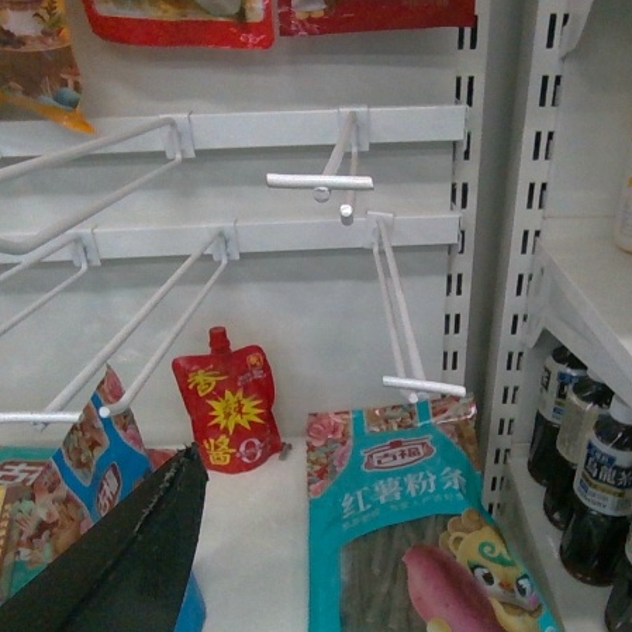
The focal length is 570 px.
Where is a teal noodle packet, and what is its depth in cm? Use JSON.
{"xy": [418, 584], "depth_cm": 45.0}
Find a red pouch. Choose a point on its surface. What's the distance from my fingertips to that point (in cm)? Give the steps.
Where the fingertips would meet: at (430, 472), depth ≈ 10.0 cm
Red pouch: at (227, 390), depth ≈ 59.7 cm
Ahead = object depth - fingertip depth = 59.7 - 10.0 = 49.7 cm
Right of the fingertips ≈ -17.2 cm
Down from the fingertips ≈ 2.5 cm
Distance = sqrt(ahead^2 + right^2 + down^2) = sqrt(49.7^2 + (-17.2)^2 + 2.5^2) = 52.7 cm
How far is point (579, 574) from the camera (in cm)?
56.5
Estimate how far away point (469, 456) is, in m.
0.61
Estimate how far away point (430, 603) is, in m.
0.44
